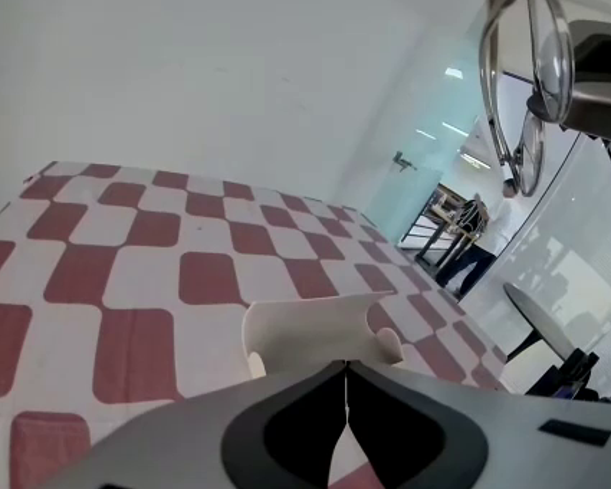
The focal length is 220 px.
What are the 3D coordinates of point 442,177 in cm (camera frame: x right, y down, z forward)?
(126.2, -65.2, 175.3)

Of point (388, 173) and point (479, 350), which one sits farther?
point (388, 173)

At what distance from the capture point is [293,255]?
34.7 centimetres

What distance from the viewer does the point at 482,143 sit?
264.8 cm

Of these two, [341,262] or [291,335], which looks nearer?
[291,335]

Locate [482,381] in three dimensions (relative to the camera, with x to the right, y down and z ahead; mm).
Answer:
(268, 217, 233)

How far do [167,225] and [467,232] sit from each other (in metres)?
2.587

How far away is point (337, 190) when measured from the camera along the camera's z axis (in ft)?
4.513

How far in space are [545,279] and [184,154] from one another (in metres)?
2.640

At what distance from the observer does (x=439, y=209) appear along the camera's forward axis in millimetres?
2359

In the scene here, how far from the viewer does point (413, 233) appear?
114.95 inches

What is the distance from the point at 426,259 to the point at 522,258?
4.617 ft

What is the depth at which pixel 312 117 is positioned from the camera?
1.014 meters

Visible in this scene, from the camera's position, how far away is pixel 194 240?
0.286 metres

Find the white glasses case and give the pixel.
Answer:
[314, 330]

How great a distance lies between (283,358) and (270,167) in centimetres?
105.1

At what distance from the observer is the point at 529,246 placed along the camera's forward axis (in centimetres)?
128.6

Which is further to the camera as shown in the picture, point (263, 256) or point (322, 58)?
point (322, 58)
